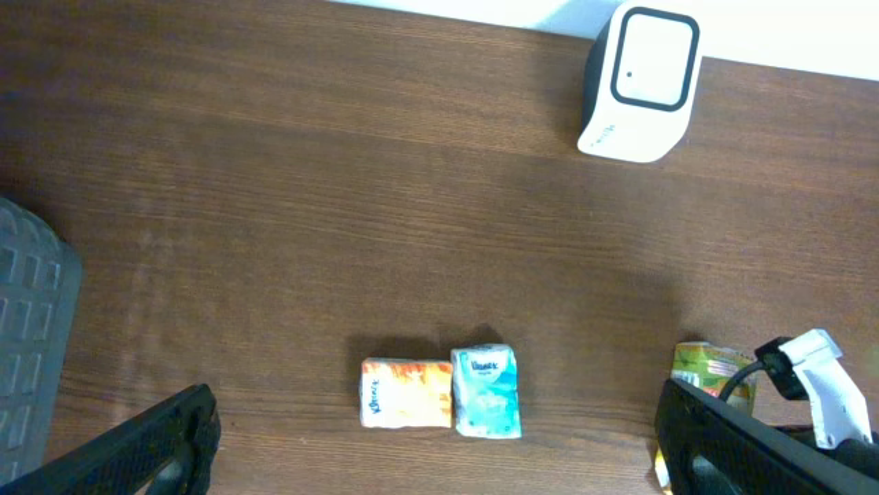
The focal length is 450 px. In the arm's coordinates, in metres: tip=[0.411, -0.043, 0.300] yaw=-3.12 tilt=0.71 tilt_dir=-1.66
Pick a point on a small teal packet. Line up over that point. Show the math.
Small teal packet: at (484, 363)
Where the gripper would land: (406, 373)
Offset right in the picture ≈ 0.064 m
Offset up in the picture ≈ 0.009 m
Picture right, in the arm's axes = (cos(yaw), sin(yaw)) = (cos(-3.12), sin(-3.12)) = (-1.000, -0.022)
Picture up, in the arm's axes = (-sin(yaw), cos(yaw)) = (0.022, -1.000)
Move = offset right × picture right + offset up × picture up = 0.064 × (-1.000, -0.022) + 0.009 × (0.022, -1.000) = (-0.064, -0.010) m
Target = tip + move = (0.411, -0.043) + (-0.064, -0.010) = (0.347, -0.053) m
Length of the move = √((-0.064)² + (-0.010)²) = 0.065 m
Lined up before moving (within 0.02 m)? 0.065 ≥ 0.02, so no
